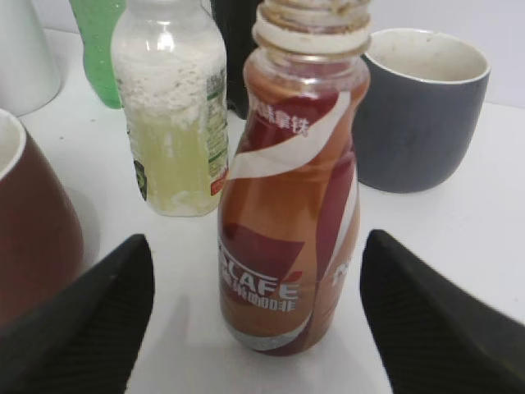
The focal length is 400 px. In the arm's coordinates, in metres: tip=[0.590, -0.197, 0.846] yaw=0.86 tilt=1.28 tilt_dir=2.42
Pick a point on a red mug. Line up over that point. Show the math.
Red mug: pixel (41, 233)
Spot straight below the gripper: (249, 387)
Gap right in the picture ≈ -0.088 m
Gap up in the picture ≈ 0.041 m
Picture right, in the arm's axes = (cos(yaw), sin(yaw)) = (cos(0.86), sin(0.86)) = (0.652, 0.758)
Picture up, in the arm's axes = (-sin(yaw), cos(yaw)) = (-0.758, 0.652)
Move = gap right * picture right + gap up * picture up = -0.088 * (0.652, 0.758) + 0.041 * (-0.758, 0.652) = (-0.088, -0.040) m
New position = tip + move = (0.590, -0.197) + (-0.088, -0.040) = (0.502, -0.237) m
Distance to move = sqrt((-0.088)^2 + (-0.040)^2) = 0.097 m
Already lined up (within 0.02 m)? 0.097 >= 0.02, so no
